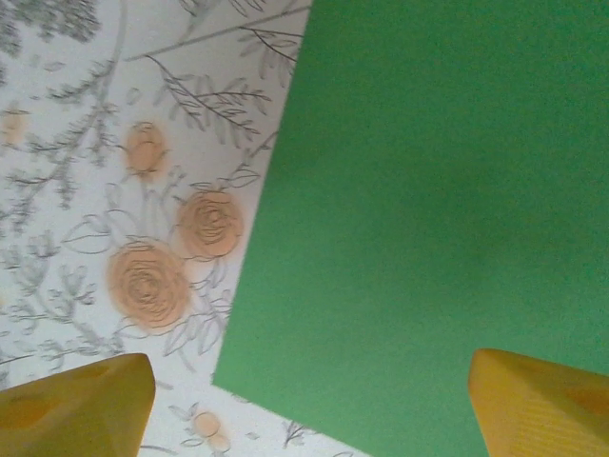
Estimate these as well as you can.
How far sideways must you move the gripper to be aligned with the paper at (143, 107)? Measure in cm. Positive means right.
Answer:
-6.4
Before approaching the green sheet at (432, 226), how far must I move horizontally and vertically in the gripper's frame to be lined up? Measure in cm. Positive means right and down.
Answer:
4.1, -2.0
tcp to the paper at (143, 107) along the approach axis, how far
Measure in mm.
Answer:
79
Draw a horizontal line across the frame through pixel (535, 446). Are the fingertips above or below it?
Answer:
above
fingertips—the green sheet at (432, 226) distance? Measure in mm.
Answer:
62
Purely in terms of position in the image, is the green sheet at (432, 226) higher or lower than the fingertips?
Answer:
higher
